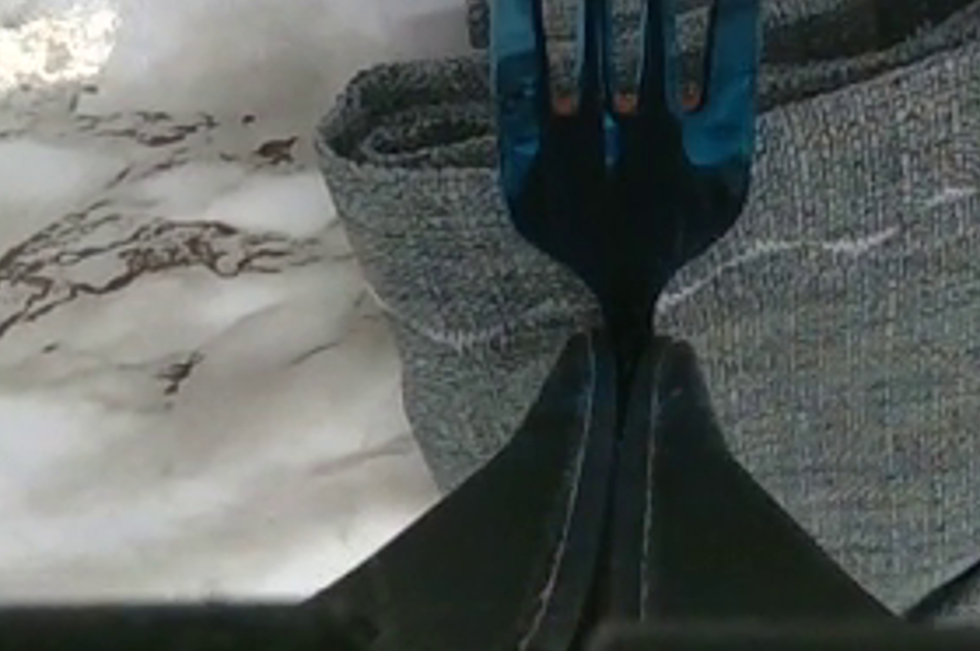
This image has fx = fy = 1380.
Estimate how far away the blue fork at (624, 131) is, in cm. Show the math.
Real size: about 2.4 cm
Edges: (500, 130), (755, 134)
Size in the image = sqrt((755 - 500)^2 + (134 - 130)^2) = 255 px
Depth = focal length * real size / size in the image = 1380 * 2.4 / 255 = 13.0 cm
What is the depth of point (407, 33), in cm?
16.6
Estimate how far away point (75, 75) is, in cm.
15.9
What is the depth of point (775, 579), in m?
0.082
